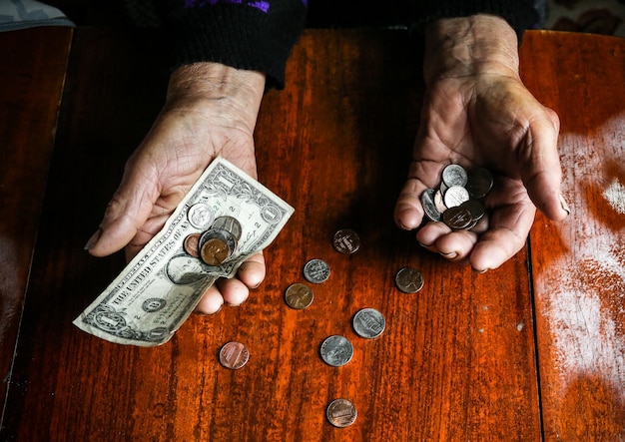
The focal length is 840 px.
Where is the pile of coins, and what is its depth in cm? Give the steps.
Location: (458, 197)
Edge pixels: (430, 220), (489, 172)
Span in pixels = √((489 - 430)² + (220 - 172)²) = 76 px
Real span ≈ 4.9 cm
Distance from the camera = focal length · real span / span in pixels = 840 · 4.9 / 76 = 54.2 cm
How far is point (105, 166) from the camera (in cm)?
56.1
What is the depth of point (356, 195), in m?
0.56
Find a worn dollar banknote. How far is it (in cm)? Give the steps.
Location: (184, 268)
Edge pixels: (100, 336), (262, 185)
Span in pixels = √((262 - 100)² + (336 - 185)²) = 221 px
Real span ≈ 14.2 cm
Distance from the camera = focal length · real span / span in pixels = 840 · 14.2 / 221 = 54.0 cm
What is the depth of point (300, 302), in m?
0.52
